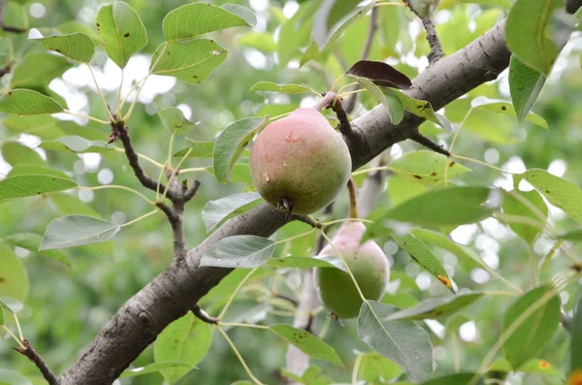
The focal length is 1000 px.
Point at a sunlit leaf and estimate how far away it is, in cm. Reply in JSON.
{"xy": [531, 326], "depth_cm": 57.7}
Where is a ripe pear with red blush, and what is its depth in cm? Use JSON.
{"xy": [300, 162], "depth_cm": 65.9}
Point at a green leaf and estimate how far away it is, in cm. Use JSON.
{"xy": [441, 208], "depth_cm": 53.6}
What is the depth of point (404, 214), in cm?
51.8
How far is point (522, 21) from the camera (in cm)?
56.9
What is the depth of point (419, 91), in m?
0.787
